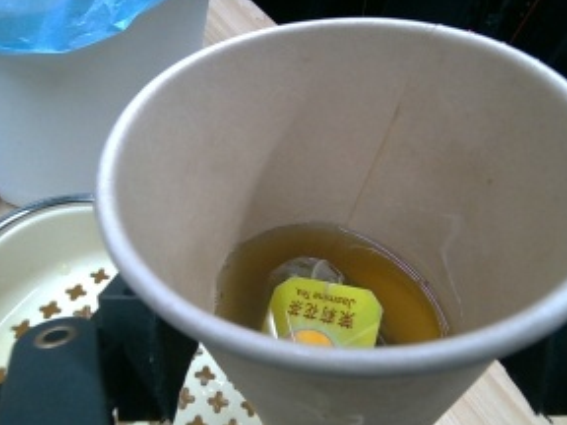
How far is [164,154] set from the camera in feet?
0.265

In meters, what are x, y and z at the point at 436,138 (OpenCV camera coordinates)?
(0.035, -0.017, 0.097)

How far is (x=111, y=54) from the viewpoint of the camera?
0.257m

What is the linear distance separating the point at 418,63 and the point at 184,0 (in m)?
0.241

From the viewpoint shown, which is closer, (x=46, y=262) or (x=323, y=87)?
(x=323, y=87)

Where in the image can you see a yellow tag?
[323,313]

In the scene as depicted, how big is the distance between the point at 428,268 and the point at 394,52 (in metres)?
0.066

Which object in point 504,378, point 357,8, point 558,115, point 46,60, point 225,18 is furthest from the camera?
point 357,8

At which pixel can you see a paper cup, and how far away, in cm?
(436, 174), 10.4 cm

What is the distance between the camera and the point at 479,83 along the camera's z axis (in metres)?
0.083

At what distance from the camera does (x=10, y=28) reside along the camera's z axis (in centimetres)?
19.9

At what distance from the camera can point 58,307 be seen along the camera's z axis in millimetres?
169

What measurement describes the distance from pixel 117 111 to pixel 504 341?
28.8cm

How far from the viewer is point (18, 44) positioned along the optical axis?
20.1 cm

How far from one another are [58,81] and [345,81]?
21.0cm

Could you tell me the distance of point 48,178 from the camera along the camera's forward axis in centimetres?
29.4

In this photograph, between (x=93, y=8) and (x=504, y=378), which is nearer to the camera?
(x=93, y=8)

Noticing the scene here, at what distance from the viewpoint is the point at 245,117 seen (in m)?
0.096

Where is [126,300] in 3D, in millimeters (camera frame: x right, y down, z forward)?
(-25, 14, 70)
